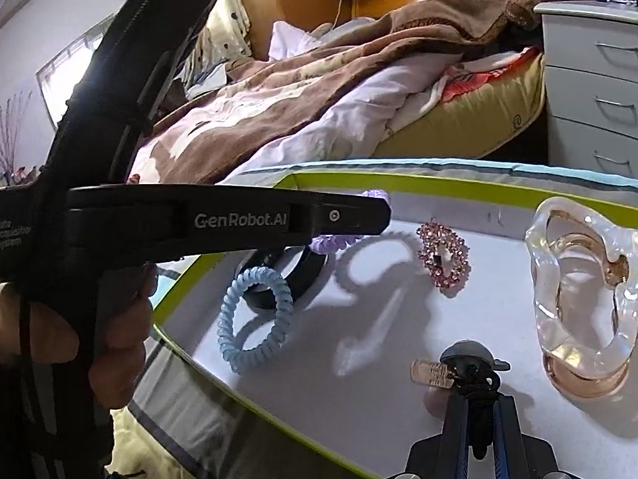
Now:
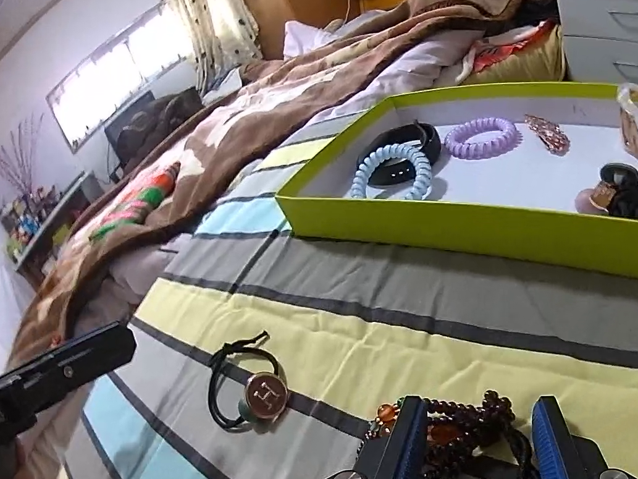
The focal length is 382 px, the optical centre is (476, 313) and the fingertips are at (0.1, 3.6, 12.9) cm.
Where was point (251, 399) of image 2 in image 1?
out of view
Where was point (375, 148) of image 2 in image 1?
[243, 268]
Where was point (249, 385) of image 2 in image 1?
out of view
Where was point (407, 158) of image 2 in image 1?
[271, 289]
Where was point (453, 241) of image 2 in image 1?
[290, 432]
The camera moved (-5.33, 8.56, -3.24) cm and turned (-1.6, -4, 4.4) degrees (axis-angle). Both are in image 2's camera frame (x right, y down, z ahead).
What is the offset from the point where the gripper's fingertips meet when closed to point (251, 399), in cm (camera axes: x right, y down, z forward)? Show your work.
In image 1: out of view, so can't triangulate
Estimated depth: about 14.1 cm
Right of the camera: about -9.7 cm
Down from the camera: about 3.7 cm
From the fingertips = (right, down, depth) - fingertips = (-9.7, 3.7, 14.1) - (0.1, 3.6, 12.9) = (-9.8, 0.1, 1.2) cm
If I closed now, would that point be between the fingertips? no
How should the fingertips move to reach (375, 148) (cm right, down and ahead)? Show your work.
In image 1: (243, 268)
Lens distortion: too large to triangulate
Estimated depth: about 24.6 cm
Right of the camera: about -7.2 cm
Down from the camera: about -11.7 cm
From the fingertips = (right, down, depth) - fingertips = (-7.2, -11.7, 24.6) - (0.1, 3.6, 12.9) = (-7.3, -15.3, 11.7) cm
If I closed now, would that point be between the fingertips? no
